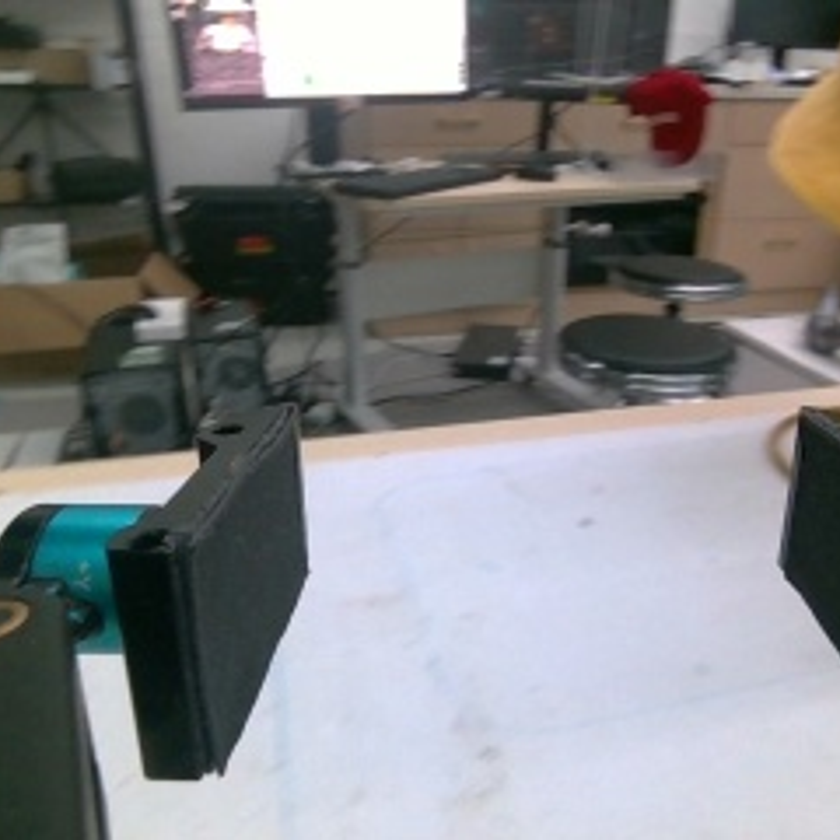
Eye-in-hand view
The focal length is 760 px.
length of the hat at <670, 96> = 0.18 m
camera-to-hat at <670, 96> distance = 1.61 m
